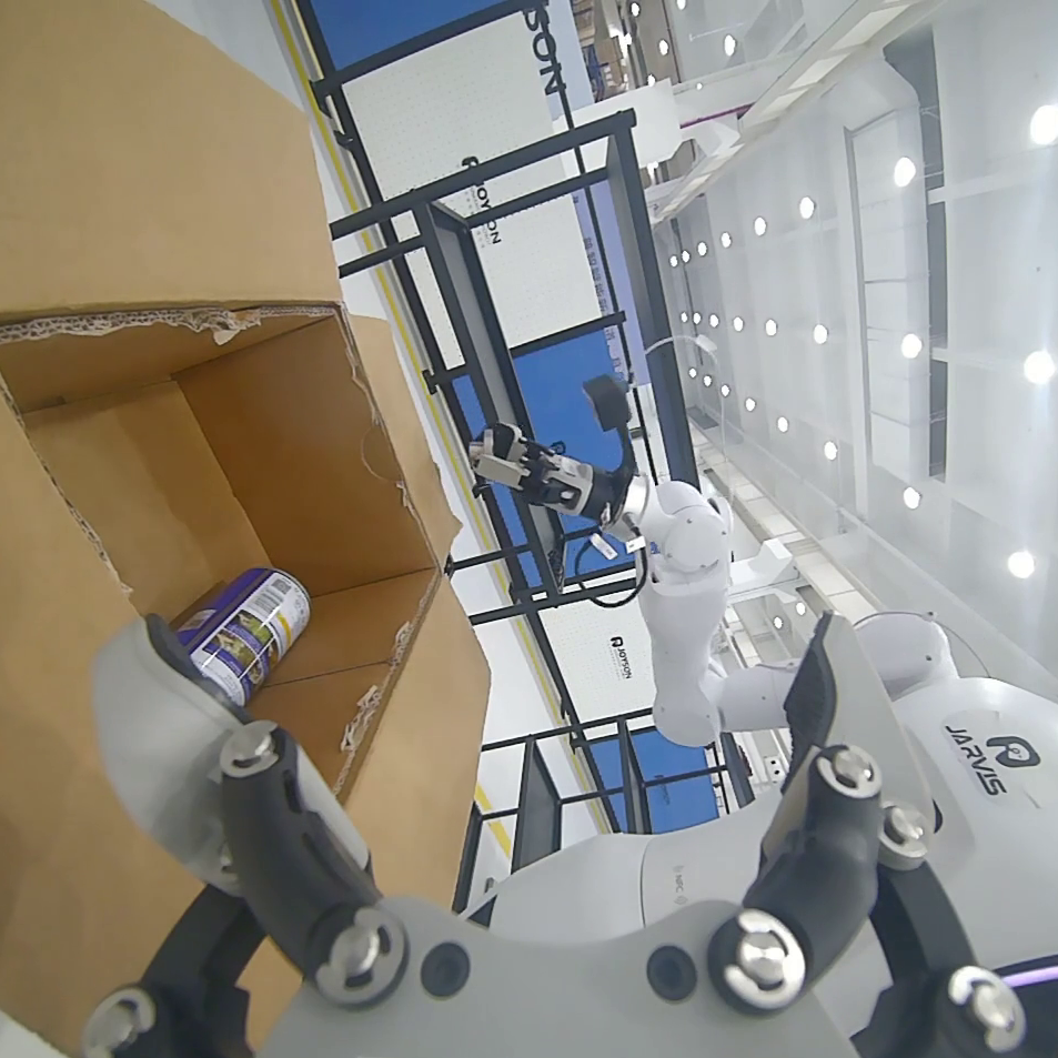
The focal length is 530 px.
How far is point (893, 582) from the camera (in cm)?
533.1
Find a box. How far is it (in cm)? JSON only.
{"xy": [155, 404], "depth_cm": 39.4}
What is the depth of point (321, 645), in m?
0.41
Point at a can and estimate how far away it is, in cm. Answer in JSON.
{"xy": [240, 633], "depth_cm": 35.0}
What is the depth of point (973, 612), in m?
4.83
